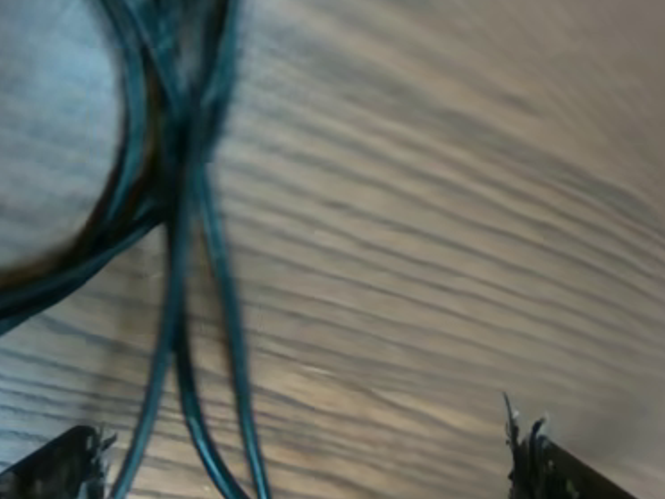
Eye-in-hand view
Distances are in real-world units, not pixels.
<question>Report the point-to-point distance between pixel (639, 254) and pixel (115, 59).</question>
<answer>9.9 inches</answer>
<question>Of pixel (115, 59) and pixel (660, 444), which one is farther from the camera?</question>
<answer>Pixel (660, 444)</answer>
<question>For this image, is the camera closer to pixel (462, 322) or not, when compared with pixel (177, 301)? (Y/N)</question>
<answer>N</answer>
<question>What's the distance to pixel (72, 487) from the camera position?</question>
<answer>3.3 inches</answer>
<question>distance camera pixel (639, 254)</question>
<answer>11.2 inches</answer>
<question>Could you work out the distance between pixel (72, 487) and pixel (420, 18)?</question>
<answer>6.2 inches</answer>
